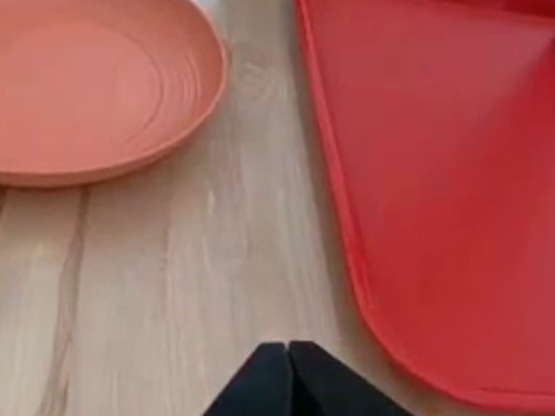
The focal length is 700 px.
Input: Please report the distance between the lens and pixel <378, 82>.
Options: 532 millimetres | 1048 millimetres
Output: 532 millimetres
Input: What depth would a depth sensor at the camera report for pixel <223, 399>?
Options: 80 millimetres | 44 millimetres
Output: 80 millimetres
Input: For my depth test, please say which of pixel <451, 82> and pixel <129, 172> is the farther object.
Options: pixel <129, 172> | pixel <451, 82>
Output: pixel <451, 82>
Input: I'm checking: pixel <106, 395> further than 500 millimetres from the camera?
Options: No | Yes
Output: No
